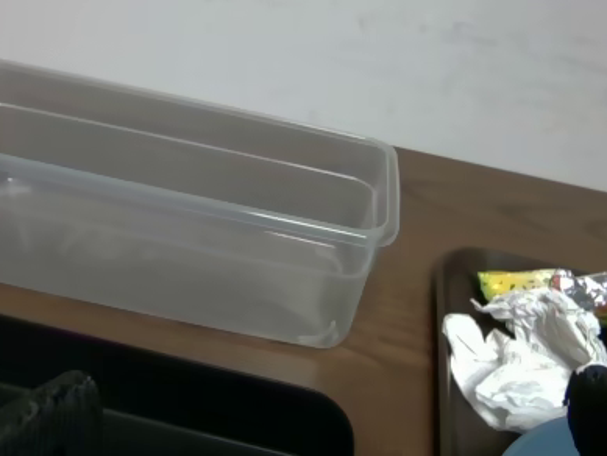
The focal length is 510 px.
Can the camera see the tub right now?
yes
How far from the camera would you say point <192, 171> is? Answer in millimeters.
roughly 407mm
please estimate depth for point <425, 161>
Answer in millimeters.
roughly 587mm
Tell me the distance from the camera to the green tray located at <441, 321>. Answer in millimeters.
The camera can't see the green tray from here.
